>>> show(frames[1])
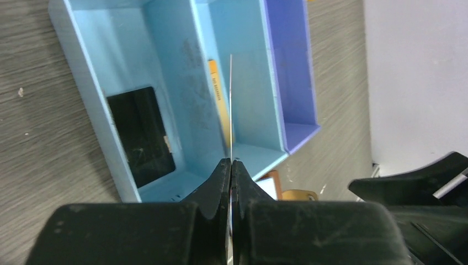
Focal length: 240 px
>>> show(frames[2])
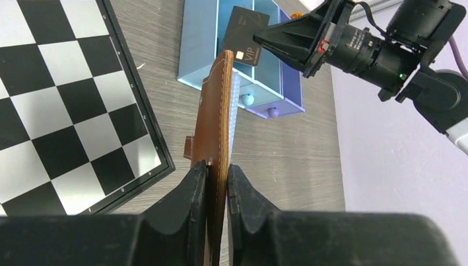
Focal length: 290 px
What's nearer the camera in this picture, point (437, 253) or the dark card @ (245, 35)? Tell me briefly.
Point (437, 253) is nearer the lens.
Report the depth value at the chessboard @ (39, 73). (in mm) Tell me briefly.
Roughly 225 mm from the viewpoint.
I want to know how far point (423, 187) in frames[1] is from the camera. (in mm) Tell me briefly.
I'd estimate 257 mm.
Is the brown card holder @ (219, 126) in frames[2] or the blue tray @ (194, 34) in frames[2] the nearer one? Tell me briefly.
I'd say the brown card holder.
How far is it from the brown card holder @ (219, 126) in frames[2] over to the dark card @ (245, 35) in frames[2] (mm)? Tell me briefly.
Around 301 mm, point to point.
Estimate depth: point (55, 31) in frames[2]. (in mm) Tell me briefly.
Close to 239 mm.
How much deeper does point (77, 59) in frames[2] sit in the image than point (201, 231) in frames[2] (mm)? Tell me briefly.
153 mm behind.
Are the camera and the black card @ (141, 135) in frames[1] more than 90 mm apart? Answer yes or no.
yes
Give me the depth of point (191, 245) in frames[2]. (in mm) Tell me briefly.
Its depth is about 72 mm.
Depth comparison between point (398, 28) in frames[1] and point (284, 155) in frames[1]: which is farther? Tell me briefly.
point (398, 28) in frames[1]
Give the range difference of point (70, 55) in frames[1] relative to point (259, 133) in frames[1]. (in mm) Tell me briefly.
Around -103 mm, I think.
